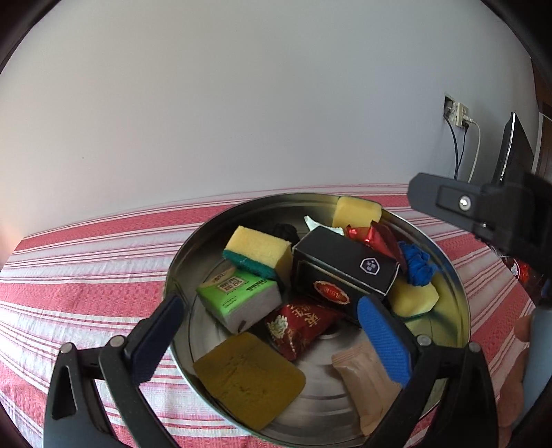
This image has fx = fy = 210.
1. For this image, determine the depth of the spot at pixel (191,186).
roughly 0.377 meters
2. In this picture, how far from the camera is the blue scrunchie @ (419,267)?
roughly 0.180 meters
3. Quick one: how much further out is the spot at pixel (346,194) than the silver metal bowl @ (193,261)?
roughly 0.219 meters
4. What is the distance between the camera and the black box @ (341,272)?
roughly 0.159 meters
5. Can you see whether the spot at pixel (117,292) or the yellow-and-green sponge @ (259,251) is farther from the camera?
the spot at pixel (117,292)
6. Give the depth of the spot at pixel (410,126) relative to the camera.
roughly 0.368 meters
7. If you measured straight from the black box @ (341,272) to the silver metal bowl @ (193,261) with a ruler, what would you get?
roughly 0.131 meters
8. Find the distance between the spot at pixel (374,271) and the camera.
roughly 0.160 meters
